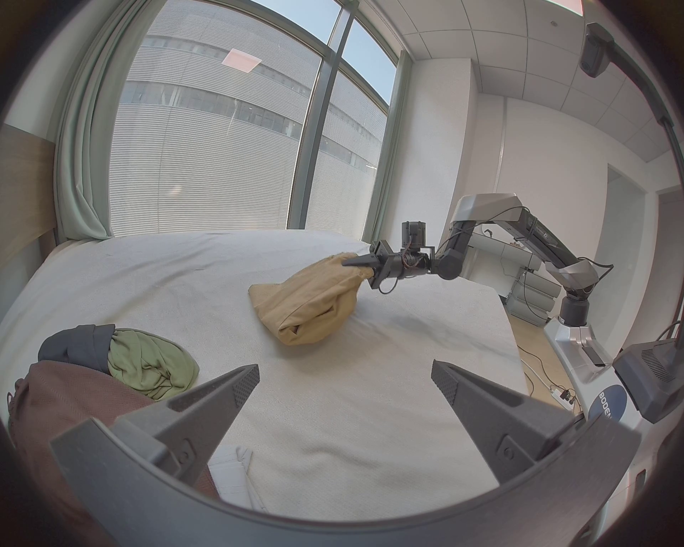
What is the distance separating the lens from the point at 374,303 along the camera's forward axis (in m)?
0.51

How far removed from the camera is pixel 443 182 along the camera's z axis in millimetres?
1731

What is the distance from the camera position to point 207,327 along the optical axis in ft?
0.91

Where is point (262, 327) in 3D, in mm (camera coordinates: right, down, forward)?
(-147, 99, 319)

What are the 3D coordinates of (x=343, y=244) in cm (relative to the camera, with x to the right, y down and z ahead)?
(1.3, -20.3, 123.4)

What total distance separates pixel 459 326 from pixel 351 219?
1729 mm

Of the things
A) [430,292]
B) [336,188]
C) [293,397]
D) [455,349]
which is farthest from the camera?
[336,188]

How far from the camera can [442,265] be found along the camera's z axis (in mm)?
385

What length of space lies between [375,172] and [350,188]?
44.9cm

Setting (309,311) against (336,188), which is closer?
(309,311)

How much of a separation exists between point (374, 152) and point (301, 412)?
233.2cm

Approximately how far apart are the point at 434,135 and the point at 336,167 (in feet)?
3.98

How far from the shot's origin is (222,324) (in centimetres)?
29.6

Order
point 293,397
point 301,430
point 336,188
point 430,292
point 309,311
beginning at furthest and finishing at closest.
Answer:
point 336,188, point 430,292, point 309,311, point 293,397, point 301,430

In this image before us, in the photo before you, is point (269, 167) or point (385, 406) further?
point (269, 167)

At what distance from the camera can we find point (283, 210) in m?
1.45

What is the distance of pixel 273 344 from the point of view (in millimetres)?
289

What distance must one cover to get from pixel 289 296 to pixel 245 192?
3.857 ft

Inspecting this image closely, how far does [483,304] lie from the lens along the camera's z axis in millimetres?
683

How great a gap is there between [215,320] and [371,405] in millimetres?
303

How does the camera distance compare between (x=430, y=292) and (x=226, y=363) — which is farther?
(x=430, y=292)

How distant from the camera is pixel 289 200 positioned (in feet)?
4.80

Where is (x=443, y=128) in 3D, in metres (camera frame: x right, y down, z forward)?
(1.132, -1.633, 1.558)
